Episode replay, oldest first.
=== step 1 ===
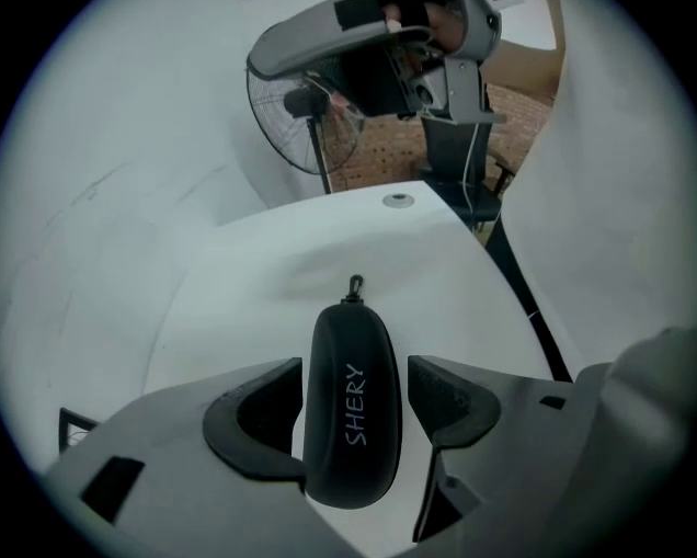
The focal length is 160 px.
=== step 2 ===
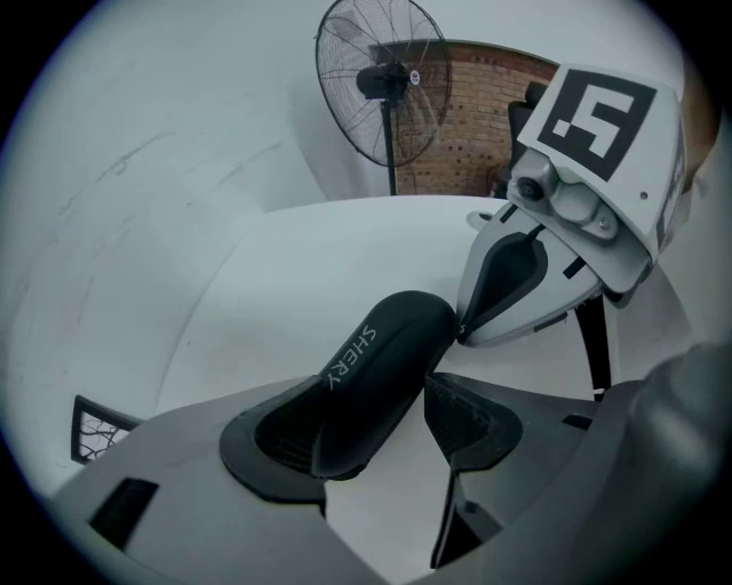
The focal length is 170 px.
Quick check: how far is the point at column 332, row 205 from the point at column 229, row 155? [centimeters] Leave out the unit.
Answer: 27.7
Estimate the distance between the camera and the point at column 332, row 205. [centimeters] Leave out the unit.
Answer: 34.7
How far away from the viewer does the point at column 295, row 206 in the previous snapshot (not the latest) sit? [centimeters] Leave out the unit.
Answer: 37.7
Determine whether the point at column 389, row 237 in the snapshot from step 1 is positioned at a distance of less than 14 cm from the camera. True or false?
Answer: False.
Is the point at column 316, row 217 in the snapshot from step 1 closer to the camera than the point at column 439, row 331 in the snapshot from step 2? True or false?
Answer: False.
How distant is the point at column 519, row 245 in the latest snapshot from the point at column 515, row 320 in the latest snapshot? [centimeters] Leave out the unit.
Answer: 5.3
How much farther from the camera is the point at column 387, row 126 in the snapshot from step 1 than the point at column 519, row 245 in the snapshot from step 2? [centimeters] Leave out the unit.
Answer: 111.2
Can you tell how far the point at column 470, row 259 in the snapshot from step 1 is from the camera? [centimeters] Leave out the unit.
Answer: 20.7
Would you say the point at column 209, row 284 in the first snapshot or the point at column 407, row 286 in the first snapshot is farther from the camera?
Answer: point at column 209, row 284 in the first snapshot
